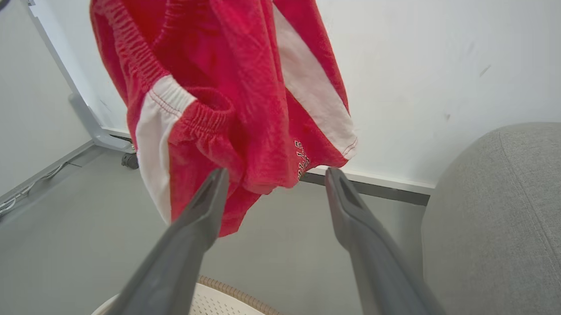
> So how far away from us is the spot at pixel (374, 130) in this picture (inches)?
20.9
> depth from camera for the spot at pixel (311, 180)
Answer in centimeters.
68.6
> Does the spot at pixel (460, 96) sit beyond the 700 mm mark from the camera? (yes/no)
No.
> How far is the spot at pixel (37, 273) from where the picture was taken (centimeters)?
54.3
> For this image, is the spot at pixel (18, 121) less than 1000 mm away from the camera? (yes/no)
Yes.
